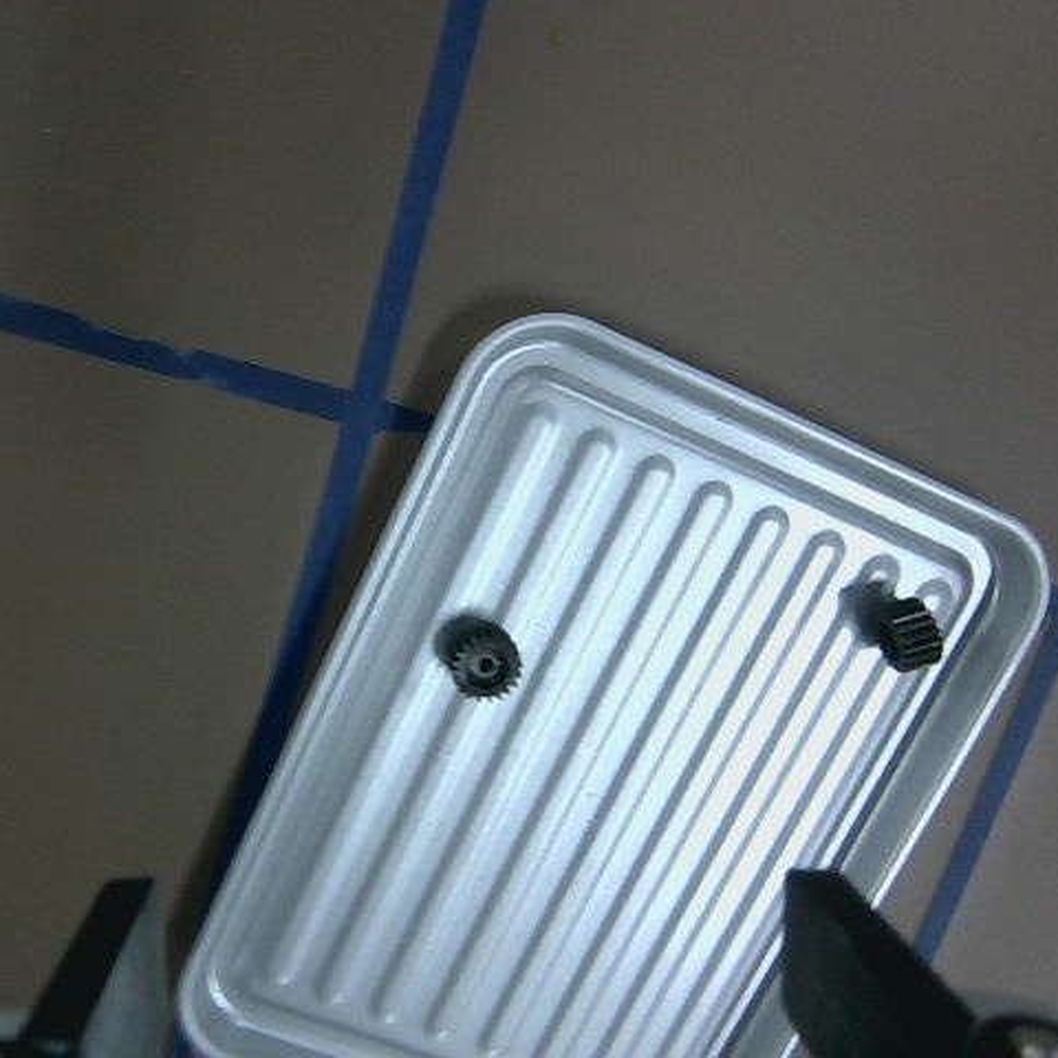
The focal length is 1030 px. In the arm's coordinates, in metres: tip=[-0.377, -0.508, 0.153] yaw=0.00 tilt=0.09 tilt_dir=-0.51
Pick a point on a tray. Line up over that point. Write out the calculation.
Tray: pixel (671, 748)
Where the gripper would land: (389, 639)
Gap right in the image ≈ 0.091 m
Gap up in the image ≈ -0.042 m
Image right, in the arm's axes = (cos(yaw), sin(yaw)) = (cos(0.00), sin(0.00)) = (1.000, 0.000)
Image up, in the arm's axes = (-sin(yaw), cos(yaw)) = (0.000, 1.000)
Move = gap right × image right + gap up × image up = 0.091 × (1.000, 0.000) + (-0.042) × (0.000, 1.000) = (0.091, -0.042) m
New position = tip + move = (-0.377, -0.508) + (0.091, -0.042) = (-0.286, -0.550) m
Distance to move = √(0.091² + (-0.042)²) = 0.100 m
Already lined up (within 0.02 m)? 0.100 ≥ 0.02, so no
